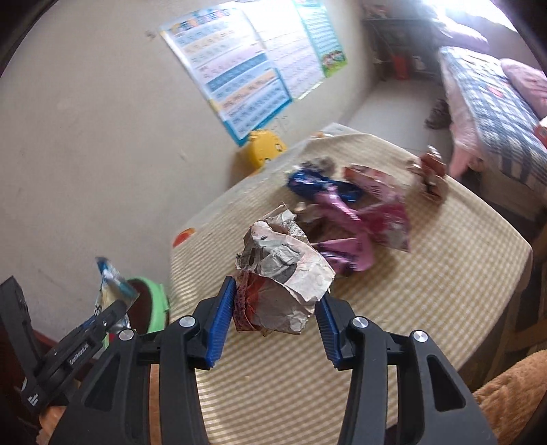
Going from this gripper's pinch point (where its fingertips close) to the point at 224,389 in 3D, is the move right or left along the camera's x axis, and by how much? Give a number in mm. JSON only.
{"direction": "left", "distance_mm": 70}

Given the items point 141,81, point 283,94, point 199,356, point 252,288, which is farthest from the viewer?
point 283,94

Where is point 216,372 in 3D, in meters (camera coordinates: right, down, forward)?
(-0.081, 0.200, 0.240)

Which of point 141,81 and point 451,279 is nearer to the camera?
point 451,279

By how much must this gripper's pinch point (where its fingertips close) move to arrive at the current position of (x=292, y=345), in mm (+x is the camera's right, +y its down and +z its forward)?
(21, 105, 102)

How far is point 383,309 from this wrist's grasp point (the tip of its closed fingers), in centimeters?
16.0

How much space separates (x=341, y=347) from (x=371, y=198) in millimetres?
286

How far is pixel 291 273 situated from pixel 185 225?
17.94 inches

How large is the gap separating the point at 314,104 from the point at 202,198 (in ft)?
2.611

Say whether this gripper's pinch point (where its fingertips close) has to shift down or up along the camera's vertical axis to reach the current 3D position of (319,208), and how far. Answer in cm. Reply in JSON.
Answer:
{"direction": "up", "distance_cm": 6.6}

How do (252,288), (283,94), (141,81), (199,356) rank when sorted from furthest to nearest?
(283,94) → (141,81) → (252,288) → (199,356)

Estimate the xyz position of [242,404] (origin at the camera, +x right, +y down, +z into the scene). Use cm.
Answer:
(-4.1, 22.4, 20.0)

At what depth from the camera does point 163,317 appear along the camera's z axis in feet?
1.085

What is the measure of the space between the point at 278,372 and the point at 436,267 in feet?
0.778

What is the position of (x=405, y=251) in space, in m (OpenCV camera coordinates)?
(0.161, 0.025, 0.221)

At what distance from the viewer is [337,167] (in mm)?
382

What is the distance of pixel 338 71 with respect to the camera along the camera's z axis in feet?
3.472

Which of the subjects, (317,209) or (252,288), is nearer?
(252,288)

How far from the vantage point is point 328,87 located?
1033mm

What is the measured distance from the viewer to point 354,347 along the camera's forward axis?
0.219ft

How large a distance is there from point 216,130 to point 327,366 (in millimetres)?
730

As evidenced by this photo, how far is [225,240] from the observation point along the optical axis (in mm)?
393

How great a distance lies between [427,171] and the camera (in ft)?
0.795

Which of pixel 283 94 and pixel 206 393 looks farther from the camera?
pixel 283 94

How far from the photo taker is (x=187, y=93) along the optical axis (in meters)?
0.529

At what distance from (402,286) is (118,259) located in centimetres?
71.7

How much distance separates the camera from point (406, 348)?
6.1cm
